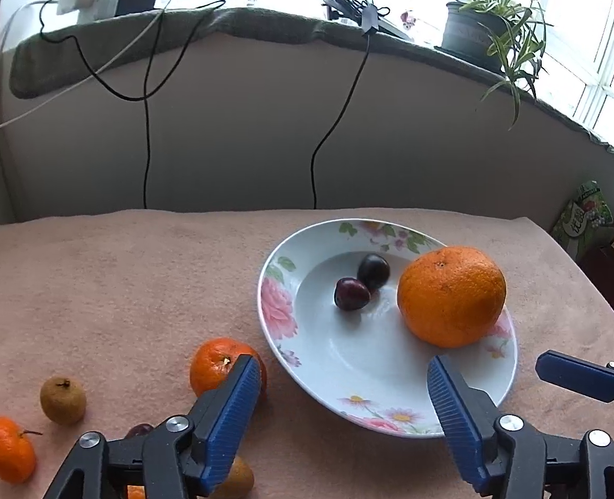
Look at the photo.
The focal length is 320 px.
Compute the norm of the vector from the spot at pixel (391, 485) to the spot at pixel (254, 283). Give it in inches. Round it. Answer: 6 in
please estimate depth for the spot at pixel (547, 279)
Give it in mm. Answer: 303 mm
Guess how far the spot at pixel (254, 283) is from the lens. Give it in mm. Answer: 236 mm
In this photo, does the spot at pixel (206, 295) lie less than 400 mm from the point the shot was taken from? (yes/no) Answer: Yes
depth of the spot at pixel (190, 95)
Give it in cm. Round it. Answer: 35 cm
